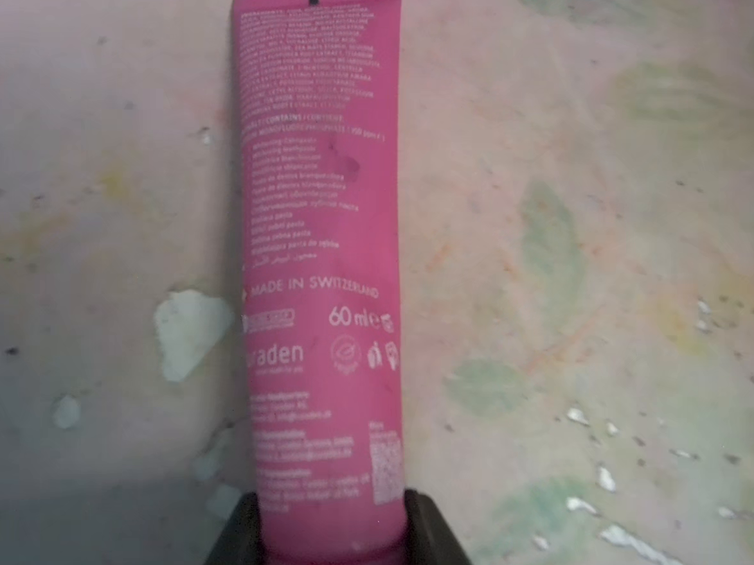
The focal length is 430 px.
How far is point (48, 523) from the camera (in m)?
0.091
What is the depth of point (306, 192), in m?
0.094
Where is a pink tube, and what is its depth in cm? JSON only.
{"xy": [316, 38], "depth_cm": 10.8}
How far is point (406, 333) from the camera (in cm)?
10.7
